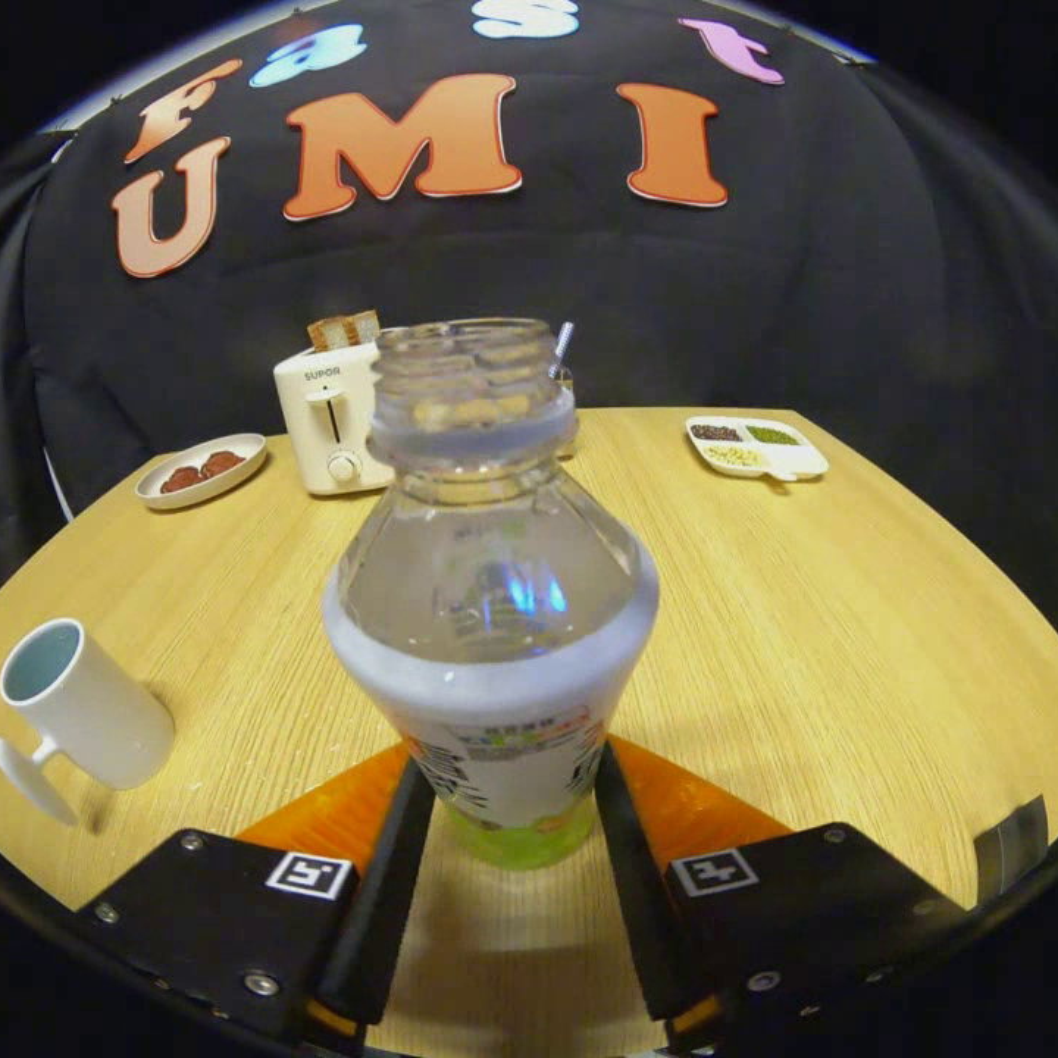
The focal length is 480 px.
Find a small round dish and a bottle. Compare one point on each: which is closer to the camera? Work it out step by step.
Small round dish: pixel (244, 443), depth ≈ 57.7 cm
Bottle: pixel (492, 585), depth ≈ 7.2 cm
Depths: 7.2 < 57.7
Closer to the camera: bottle
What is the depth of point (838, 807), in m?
0.154
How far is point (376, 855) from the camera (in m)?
0.080
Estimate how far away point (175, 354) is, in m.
0.611
